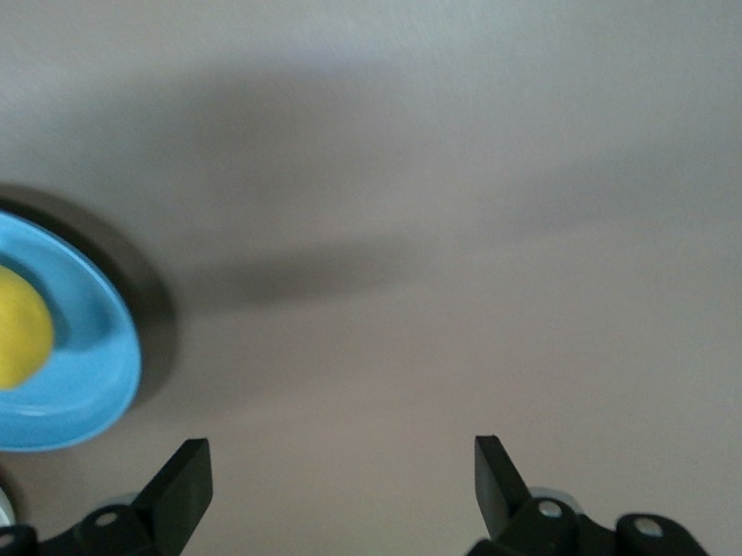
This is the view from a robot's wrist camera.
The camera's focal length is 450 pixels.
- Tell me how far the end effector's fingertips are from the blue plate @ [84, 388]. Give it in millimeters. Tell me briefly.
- My estimate: 275 mm.
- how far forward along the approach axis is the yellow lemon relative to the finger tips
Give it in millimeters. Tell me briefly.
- Close to 117 mm.
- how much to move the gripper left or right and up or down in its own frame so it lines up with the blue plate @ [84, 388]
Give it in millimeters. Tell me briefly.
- You'd move 209 mm left and 44 mm down.
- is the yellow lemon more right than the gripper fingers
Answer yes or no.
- No.
